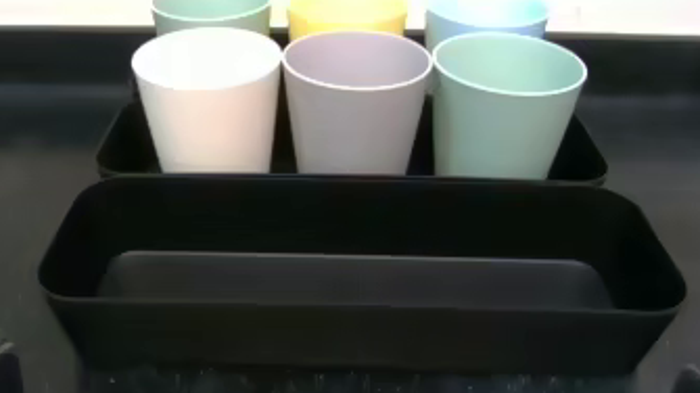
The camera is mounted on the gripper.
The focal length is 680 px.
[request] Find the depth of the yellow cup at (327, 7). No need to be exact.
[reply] 41 cm
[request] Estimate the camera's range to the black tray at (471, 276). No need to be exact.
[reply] 34 cm
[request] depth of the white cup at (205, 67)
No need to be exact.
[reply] 38 cm
